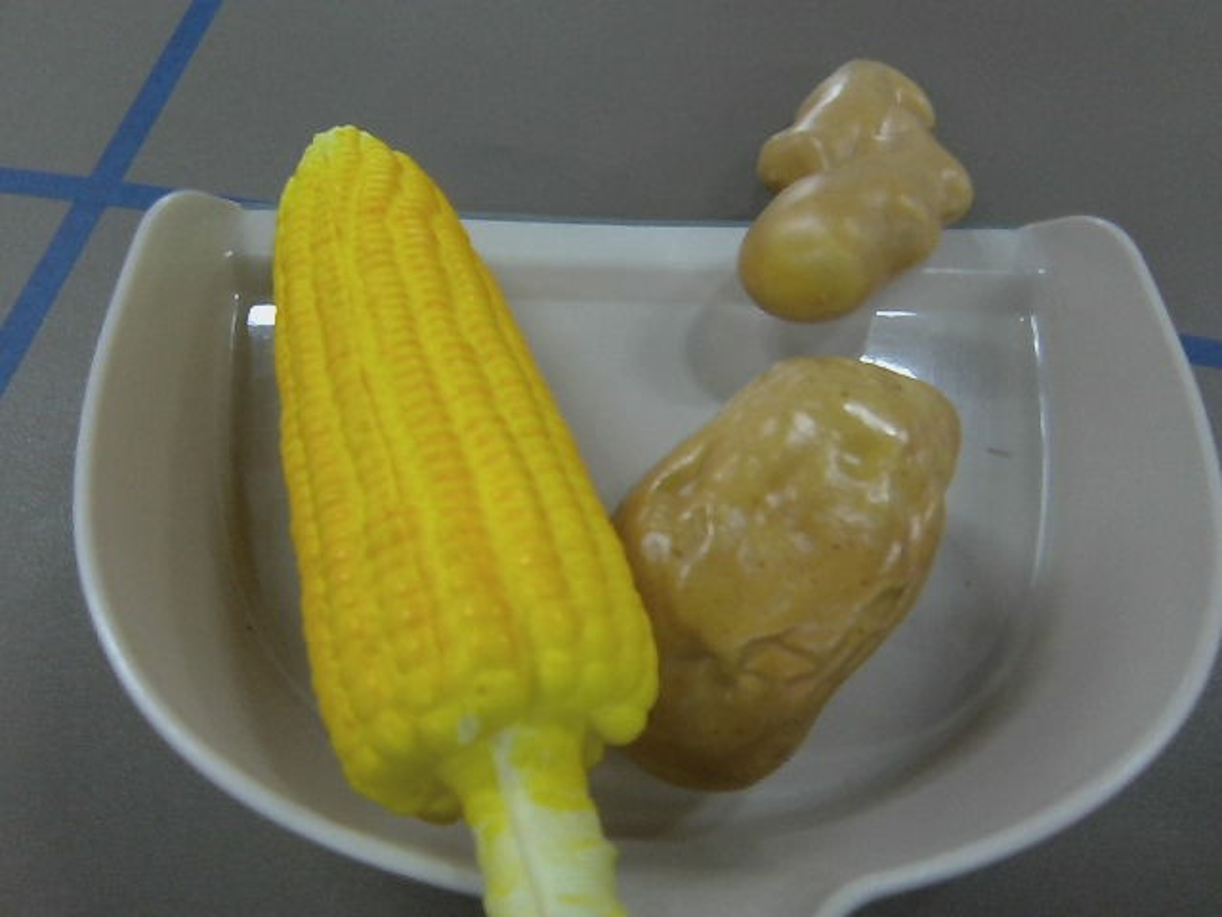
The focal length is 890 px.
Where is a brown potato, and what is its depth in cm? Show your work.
Position in the image: (783, 535)
Edge pixels: (655, 468), (874, 646)
Size in the image = √((874 - 655)² + (646 - 468)²) = 282 px
True size ≈ 5.3 cm
Distance from the camera = focal length · true size / size in the image = 890 · 5.3 / 282 = 16.7 cm
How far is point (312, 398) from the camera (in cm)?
16.5
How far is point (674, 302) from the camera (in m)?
0.254
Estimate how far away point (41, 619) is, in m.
0.207
